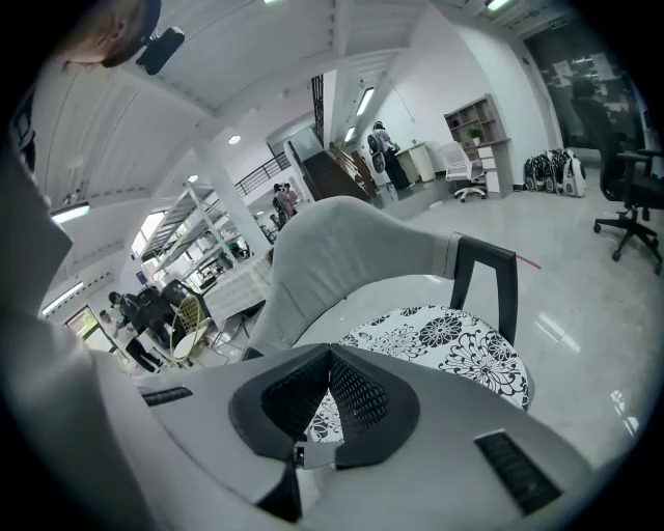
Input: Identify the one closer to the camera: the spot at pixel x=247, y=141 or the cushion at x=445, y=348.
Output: Going with the cushion at x=445, y=348.
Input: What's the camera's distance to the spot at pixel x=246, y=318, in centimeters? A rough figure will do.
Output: 180 centimeters.
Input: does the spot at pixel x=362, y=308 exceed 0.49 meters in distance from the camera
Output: yes
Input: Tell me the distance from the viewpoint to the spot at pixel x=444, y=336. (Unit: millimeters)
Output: I'd estimate 284 millimeters.
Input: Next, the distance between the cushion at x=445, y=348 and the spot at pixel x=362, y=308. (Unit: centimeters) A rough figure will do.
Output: Straight line: 85 centimeters.
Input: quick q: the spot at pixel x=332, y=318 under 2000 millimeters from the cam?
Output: yes
